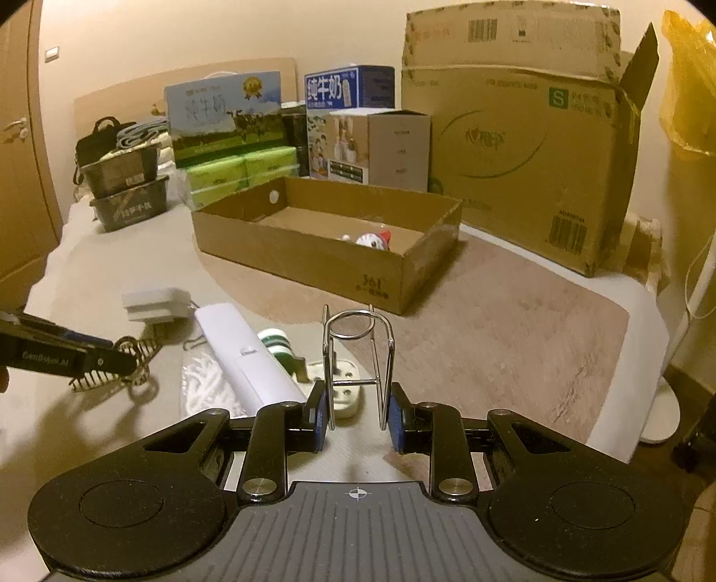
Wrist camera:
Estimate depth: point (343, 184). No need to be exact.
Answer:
Depth: 21 inches.
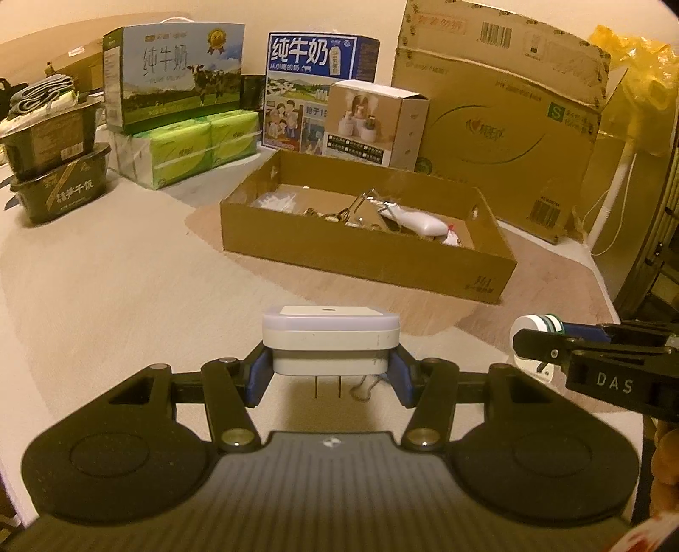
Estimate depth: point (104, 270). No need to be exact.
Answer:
Depth: 12 inches.
